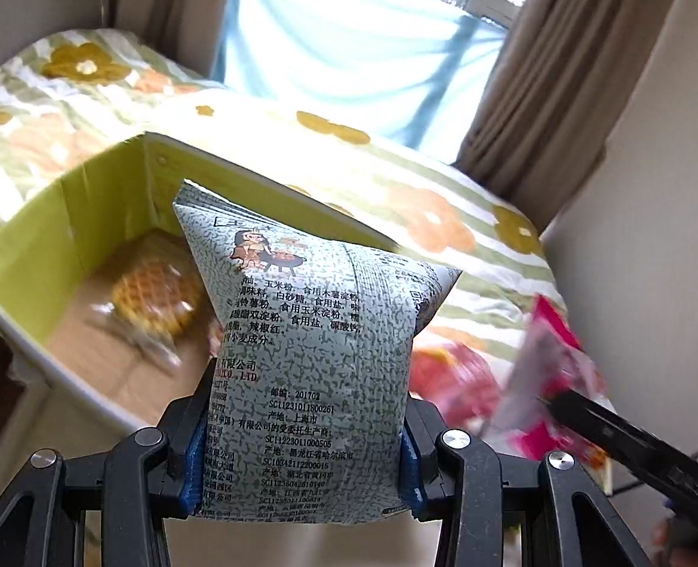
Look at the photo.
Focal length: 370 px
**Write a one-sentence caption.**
A gripper holds up a speckled packet near an open box, with a flowered bed and a window behind.

**Depth-wise, the open yellow-green cardboard box located at (111, 221) or the point at (166, 501): which comes first?**
The point at (166, 501).

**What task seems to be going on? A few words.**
Moving snacks with a gripper

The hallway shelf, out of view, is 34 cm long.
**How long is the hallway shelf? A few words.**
34 cm

**the bed located at (423, 197) vs the grey-white speckled snack bag located at (313, 363), which is further away**
The bed.

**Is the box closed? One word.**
No

